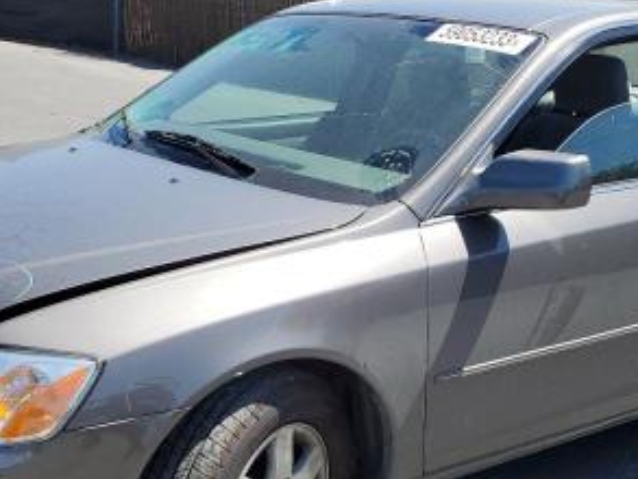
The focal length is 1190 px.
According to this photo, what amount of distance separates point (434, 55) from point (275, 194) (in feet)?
2.79

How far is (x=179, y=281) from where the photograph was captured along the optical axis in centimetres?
282

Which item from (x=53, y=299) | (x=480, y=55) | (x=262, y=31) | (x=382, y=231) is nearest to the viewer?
(x=53, y=299)

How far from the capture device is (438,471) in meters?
3.41

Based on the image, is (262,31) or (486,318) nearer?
(486,318)

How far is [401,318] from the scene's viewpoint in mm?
3171

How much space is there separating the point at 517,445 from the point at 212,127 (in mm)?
1429

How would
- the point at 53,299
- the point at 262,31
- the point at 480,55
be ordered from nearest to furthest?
the point at 53,299
the point at 480,55
the point at 262,31

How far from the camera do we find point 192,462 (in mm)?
2760

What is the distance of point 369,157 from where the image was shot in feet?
11.6

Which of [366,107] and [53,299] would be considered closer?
[53,299]

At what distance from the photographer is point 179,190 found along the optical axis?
337 cm

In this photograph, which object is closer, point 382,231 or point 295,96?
point 382,231

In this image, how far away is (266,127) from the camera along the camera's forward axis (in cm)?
388

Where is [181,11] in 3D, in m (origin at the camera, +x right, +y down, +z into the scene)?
(-2.62, -4.33, 23.19)

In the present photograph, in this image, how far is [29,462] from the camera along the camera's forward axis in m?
2.53

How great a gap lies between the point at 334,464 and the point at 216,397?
48 cm

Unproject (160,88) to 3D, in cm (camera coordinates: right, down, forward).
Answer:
(-59, -56, 450)

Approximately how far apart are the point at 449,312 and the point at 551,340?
1.52ft

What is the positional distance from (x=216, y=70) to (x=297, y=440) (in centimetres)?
178

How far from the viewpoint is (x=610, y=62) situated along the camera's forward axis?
3.96 meters

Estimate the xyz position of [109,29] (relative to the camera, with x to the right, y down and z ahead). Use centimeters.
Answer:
(-439, -439, 2544)

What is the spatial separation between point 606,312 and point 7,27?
2776cm
